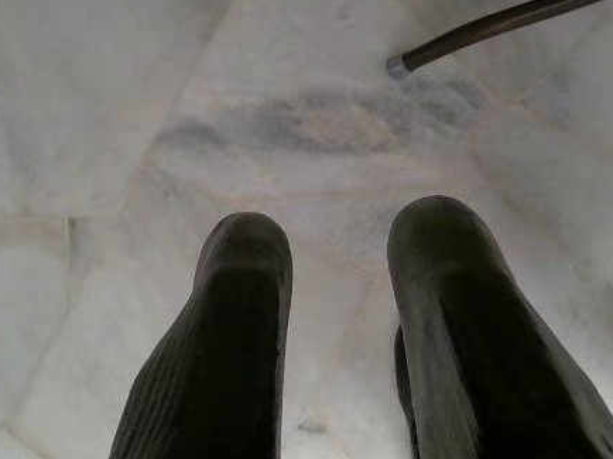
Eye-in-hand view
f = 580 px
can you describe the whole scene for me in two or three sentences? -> two dark gripper fingers reach in from the bottom of the view over a pale, marble-like surface with grey and tan veining. a thin brown curved rod or tube with a silvery tip comes in from the top right corner. nothing is held between the fingers.
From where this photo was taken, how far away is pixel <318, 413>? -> Pixel <318, 413> is at a depth of 62.6 cm.
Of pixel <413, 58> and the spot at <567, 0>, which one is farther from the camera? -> Out of the spot at <567, 0> and pixel <413, 58>, the one further from the camera is pixel <413, 58>.
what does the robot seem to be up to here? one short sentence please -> it's hard to tell, but the open gripper seems to be pointed at a bare stone surface, maybe heading for something nearby.
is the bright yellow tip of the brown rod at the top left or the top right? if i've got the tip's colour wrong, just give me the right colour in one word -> silver
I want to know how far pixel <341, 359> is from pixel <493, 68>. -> A string stretched from pixel <341, 359> to pixel <493, 68> would measure 35.5 cm.
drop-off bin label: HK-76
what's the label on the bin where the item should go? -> the drop-off bin is labelled HK-76.
